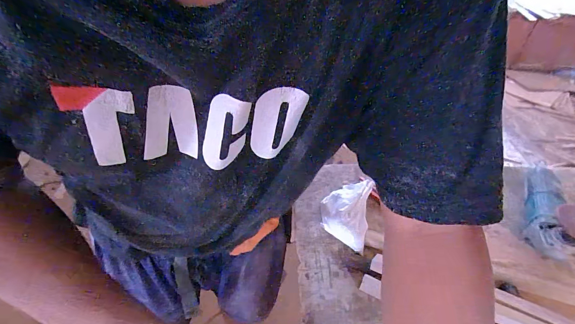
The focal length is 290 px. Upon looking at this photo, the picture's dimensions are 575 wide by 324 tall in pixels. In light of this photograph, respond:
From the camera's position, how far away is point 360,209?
550mm

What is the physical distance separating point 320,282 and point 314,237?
87mm

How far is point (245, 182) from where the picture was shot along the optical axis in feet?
0.912

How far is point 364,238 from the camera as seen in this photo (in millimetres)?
536

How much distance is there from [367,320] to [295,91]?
0.401 m

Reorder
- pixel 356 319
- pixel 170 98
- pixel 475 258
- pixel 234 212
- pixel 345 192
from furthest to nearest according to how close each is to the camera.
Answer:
pixel 345 192 → pixel 356 319 → pixel 234 212 → pixel 475 258 → pixel 170 98

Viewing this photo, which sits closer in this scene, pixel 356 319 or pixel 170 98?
pixel 170 98

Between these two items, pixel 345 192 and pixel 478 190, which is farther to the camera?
pixel 345 192

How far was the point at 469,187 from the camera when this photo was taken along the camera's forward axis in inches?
8.85

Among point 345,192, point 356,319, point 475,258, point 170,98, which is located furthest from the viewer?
point 345,192

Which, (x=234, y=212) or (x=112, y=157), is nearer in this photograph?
(x=112, y=157)

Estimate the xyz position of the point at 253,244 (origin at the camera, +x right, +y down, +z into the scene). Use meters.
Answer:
(-0.062, 0.149, 0.523)

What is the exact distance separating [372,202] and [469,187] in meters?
0.385

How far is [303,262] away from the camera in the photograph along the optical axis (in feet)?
1.686

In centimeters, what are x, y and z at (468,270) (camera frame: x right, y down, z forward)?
(14.5, 8.7, 23.3)

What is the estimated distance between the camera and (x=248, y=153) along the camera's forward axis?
0.248 meters

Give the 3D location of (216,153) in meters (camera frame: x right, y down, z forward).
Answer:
(-0.055, -0.007, 0.229)

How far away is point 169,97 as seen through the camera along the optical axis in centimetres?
20.6

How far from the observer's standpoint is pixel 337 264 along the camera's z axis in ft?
1.684

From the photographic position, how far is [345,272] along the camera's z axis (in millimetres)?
502

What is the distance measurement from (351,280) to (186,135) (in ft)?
1.271

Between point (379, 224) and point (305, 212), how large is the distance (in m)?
0.149

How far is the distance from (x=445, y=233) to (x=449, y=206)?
0.026 metres
